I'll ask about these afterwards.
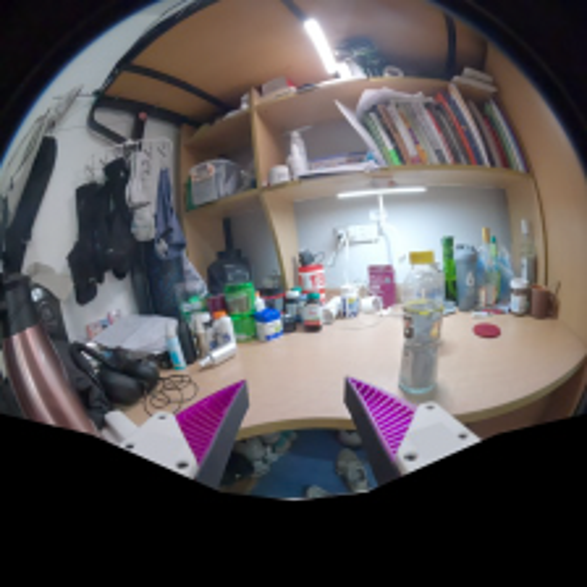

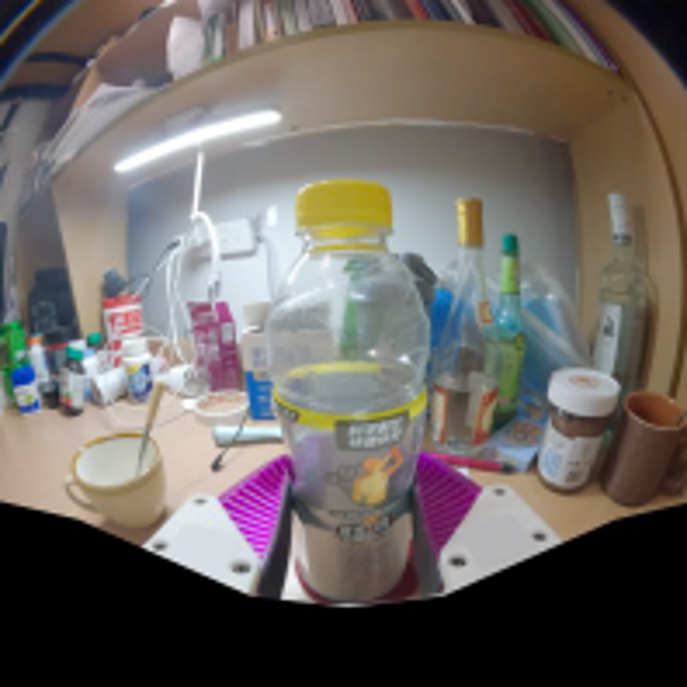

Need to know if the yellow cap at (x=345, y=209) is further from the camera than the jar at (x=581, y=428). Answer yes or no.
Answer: No
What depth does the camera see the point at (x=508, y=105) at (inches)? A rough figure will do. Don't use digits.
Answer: Eleven inches
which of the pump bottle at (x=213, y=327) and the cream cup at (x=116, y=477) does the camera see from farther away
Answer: The pump bottle
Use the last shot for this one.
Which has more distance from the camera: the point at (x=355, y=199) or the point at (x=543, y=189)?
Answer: The point at (x=543, y=189)
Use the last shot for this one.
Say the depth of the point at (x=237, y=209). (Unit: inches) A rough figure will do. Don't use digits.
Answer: Twenty-five inches
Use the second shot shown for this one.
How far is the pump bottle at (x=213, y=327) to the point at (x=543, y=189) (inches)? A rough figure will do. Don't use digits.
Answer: Twenty-eight inches
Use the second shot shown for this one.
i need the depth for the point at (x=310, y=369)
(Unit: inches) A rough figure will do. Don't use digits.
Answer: Four inches
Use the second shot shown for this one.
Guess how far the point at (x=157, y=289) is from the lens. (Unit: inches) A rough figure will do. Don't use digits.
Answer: Twenty-seven inches
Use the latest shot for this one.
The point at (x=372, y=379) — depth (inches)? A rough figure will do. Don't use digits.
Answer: Four inches
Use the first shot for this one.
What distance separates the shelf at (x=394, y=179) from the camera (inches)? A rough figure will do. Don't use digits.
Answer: Twenty-five inches
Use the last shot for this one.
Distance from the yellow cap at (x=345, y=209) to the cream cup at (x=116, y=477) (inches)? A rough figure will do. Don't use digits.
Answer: Twelve inches
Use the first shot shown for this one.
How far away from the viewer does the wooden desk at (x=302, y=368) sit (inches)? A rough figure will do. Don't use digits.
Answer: Nineteen inches
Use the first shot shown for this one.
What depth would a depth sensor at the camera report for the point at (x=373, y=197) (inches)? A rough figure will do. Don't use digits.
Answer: Thirty-six inches
